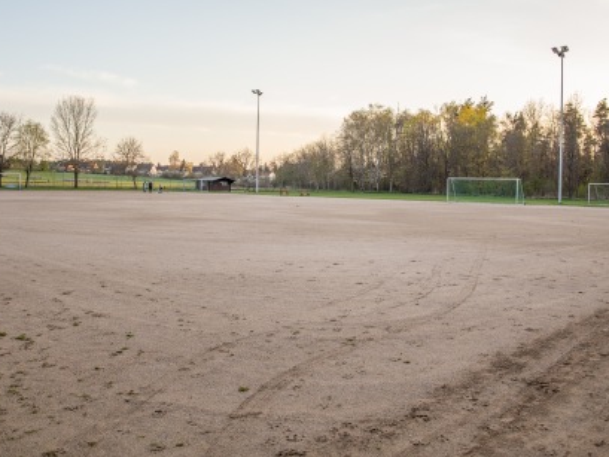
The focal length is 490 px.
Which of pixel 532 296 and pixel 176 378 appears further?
pixel 532 296

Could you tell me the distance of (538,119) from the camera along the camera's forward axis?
74024 mm

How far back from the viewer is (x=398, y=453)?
11.4ft

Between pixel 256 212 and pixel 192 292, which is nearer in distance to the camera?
pixel 192 292

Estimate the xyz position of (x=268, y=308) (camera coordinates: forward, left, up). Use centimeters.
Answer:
(721, 53, -117)

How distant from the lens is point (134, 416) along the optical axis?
388cm

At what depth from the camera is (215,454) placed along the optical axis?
3371mm

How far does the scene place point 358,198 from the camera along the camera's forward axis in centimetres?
5943

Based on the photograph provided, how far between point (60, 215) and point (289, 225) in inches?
497

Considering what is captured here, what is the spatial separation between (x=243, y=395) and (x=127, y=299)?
158 inches

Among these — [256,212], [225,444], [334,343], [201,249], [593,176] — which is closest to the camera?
[225,444]

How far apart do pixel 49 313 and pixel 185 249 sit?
21.2 feet

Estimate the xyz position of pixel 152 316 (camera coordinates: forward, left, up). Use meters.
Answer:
(6.74, 2.10, -1.21)

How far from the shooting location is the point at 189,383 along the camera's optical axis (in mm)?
4544

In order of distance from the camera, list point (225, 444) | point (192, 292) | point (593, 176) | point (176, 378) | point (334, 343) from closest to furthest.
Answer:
1. point (225, 444)
2. point (176, 378)
3. point (334, 343)
4. point (192, 292)
5. point (593, 176)

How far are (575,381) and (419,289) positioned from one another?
3.92m

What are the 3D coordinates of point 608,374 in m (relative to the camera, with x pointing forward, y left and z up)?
(4.96, -2.92, -1.40)

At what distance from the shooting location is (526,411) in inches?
163

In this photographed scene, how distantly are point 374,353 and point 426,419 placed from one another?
1462mm

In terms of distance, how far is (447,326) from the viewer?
6.49 metres

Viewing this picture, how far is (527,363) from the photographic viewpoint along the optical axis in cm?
520

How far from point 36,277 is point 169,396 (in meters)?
6.32

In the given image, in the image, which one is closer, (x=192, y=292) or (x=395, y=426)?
(x=395, y=426)
